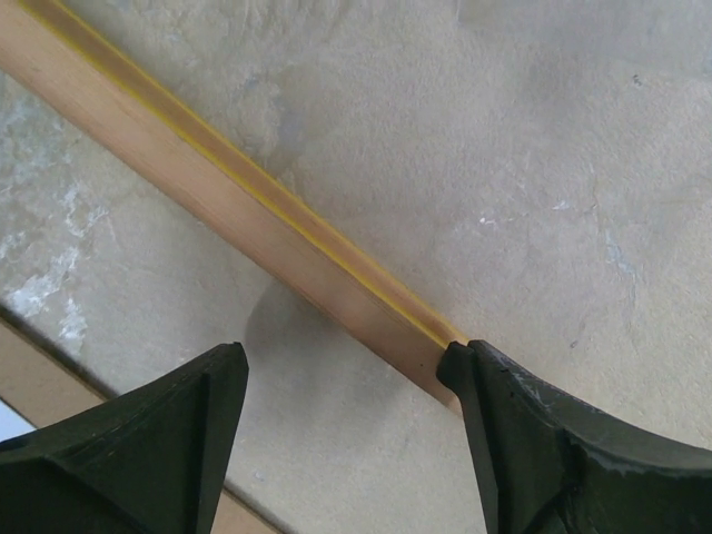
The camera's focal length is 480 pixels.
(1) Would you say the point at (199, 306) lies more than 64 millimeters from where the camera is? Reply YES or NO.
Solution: YES
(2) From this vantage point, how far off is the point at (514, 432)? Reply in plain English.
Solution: The z-distance from the camera to the point at (514, 432) is 98 millimeters.
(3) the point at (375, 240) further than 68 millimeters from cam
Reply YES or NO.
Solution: YES
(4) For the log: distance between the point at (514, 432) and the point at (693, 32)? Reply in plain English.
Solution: The point at (693, 32) lies at a distance from the point at (514, 432) of about 142 millimeters.
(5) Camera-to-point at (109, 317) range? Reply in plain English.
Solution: The point at (109, 317) sits 152 millimeters from the camera.
